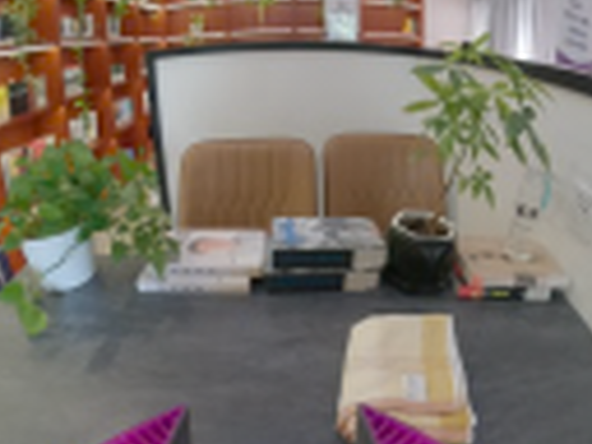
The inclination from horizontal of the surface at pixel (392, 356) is 11°.
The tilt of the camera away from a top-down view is 65°.
